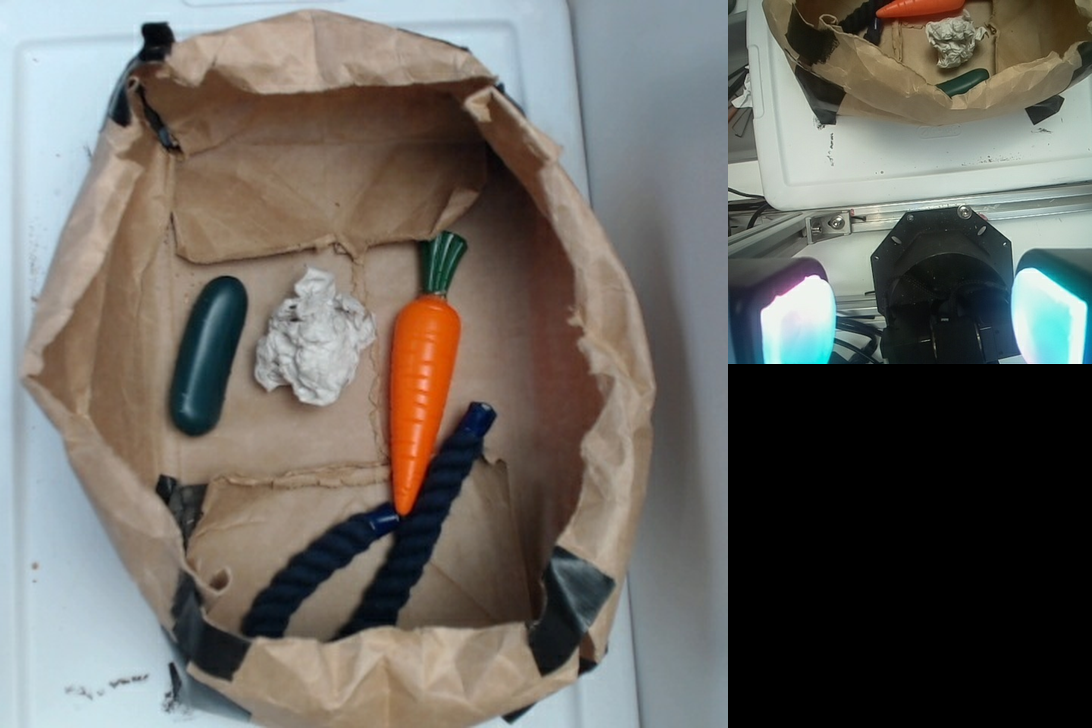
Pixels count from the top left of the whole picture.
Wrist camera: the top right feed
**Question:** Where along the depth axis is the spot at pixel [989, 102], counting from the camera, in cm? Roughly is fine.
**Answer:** 16cm

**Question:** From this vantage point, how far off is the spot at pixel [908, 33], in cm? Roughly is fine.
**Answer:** 27cm

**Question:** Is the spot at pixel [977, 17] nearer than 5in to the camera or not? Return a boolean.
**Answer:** false

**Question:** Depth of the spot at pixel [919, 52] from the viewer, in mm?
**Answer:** 265mm

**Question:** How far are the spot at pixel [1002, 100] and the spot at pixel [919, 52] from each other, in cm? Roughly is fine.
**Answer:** 15cm

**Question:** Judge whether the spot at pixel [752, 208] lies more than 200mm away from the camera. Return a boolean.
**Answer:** true

